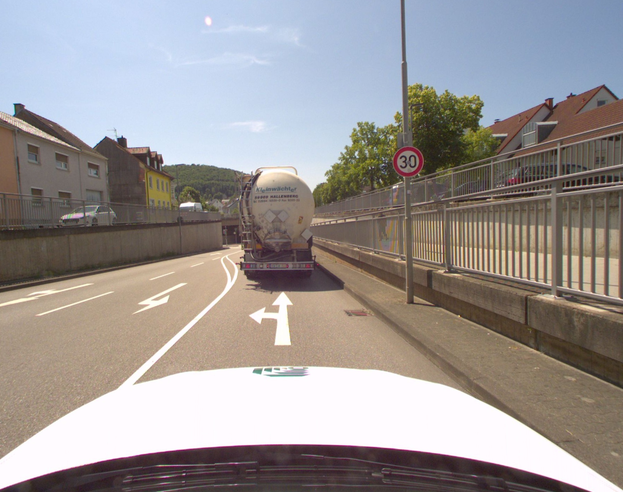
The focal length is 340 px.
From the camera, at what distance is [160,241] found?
86.2ft

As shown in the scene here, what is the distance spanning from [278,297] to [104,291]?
18.0ft

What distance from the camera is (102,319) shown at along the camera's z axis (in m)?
6.19

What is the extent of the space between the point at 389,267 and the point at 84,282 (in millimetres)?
10666

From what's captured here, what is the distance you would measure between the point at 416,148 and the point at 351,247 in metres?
8.07

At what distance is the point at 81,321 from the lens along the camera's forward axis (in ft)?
20.0

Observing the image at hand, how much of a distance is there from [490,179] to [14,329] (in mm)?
12627

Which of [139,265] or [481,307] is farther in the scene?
[139,265]

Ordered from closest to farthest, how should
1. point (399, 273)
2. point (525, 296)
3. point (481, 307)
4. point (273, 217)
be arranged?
point (525, 296) < point (481, 307) < point (399, 273) < point (273, 217)

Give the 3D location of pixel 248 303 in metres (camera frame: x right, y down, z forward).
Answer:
(-1.52, 1.32, 7.99)

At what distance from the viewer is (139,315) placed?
655 centimetres

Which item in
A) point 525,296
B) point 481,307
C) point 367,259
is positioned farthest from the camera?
point 367,259

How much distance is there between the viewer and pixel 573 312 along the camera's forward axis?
3609 mm

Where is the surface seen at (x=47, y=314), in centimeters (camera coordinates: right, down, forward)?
(-555, 142, 666)

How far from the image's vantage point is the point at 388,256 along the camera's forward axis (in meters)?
9.72

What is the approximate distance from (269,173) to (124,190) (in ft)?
131

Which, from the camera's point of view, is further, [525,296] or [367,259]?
[367,259]

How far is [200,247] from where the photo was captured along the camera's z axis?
39.4 meters

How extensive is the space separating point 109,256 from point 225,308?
1432 cm

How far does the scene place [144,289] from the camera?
400 inches

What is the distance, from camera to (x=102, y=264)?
17325 mm

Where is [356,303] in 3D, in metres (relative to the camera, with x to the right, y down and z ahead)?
(0.98, 1.28, 7.94)

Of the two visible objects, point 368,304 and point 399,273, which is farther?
point 399,273
